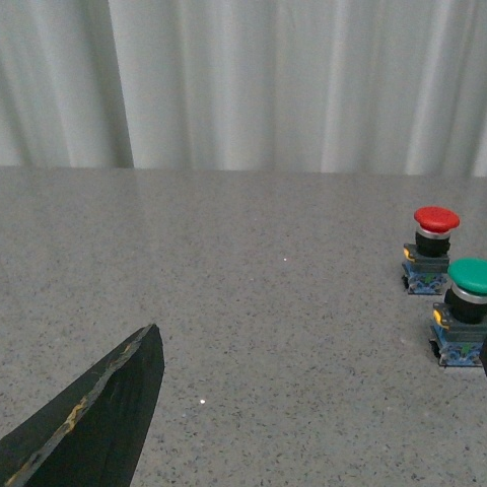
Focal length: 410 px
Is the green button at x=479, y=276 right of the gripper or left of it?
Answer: Right.
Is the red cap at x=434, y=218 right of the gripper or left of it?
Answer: Right.
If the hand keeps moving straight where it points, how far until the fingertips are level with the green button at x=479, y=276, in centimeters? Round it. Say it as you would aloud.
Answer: Fourteen centimetres.
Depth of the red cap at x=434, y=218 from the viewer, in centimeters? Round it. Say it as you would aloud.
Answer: Thirty-four centimetres.
